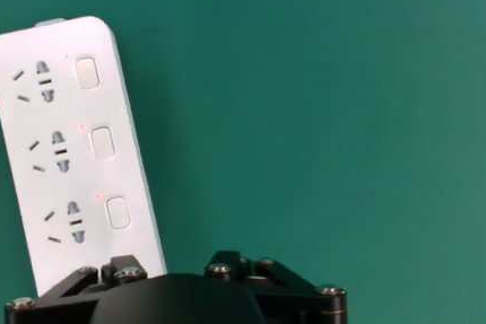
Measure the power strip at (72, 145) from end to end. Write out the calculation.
Actual size ≈ 14.5 cm
Edge pixels: (46, 23), (98, 266)
Apparent size = sqrt((98 - 46)^2 + (266 - 23)^2) = 249 px
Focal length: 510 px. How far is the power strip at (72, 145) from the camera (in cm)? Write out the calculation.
Depth = focal length * actual size / apparent size = 510 * 14.5 / 249 = 29.7 cm
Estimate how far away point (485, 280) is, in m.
0.322
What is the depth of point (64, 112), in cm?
29.8
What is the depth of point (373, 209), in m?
0.323
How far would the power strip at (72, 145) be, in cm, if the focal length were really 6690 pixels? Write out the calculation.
Depth = focal length * actual size / apparent size = 6690 * 14.5 / 249 = 389.6 cm
